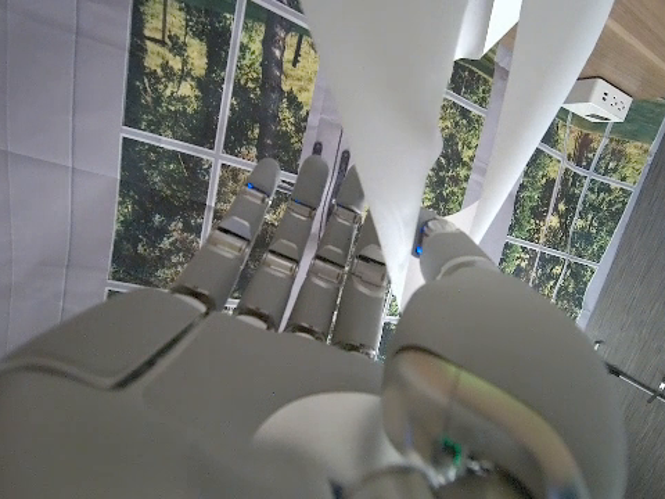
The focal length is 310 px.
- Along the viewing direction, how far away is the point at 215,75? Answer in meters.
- 0.439 m
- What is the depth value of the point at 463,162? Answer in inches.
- 23.2 in
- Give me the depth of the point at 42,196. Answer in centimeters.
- 41.6 cm
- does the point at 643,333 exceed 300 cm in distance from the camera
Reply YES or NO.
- NO
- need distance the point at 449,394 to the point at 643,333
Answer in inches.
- 84.1 in
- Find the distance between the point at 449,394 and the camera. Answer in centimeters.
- 4.7 cm
